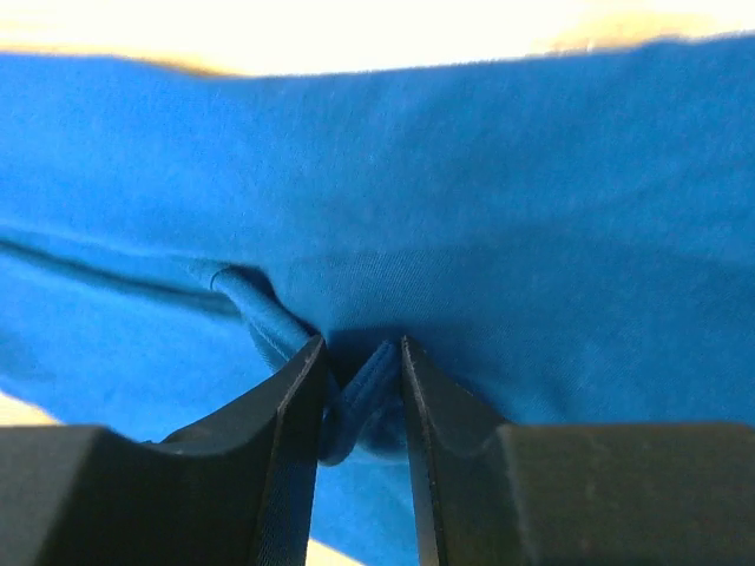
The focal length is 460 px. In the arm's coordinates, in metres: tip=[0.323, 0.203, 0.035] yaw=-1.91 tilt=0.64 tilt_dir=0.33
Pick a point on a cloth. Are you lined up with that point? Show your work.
Cloth: pixel (538, 217)
Where the gripper would land, going straight down: (365, 343)
Gap right in the picture ≈ 0.049 m
Gap up in the picture ≈ 0.046 m
Picture right, in the arm's axes = (cos(yaw), sin(yaw)) = (cos(-1.91), sin(-1.91)) = (-0.333, -0.943)
Picture up, in the arm's axes = (-sin(yaw), cos(yaw)) = (0.943, -0.333)
Move = gap right · picture right + gap up · picture up = 0.049 · (-0.333, -0.943) + 0.046 · (0.943, -0.333) = (0.027, -0.062) m
New position = tip + move = (0.323, 0.203) + (0.027, -0.062) = (0.350, 0.141) m
Length of the move = √(0.027² + (-0.062)²) = 0.068 m
Lined up (within 0.02 m)? 0.068 ≥ 0.02, so no
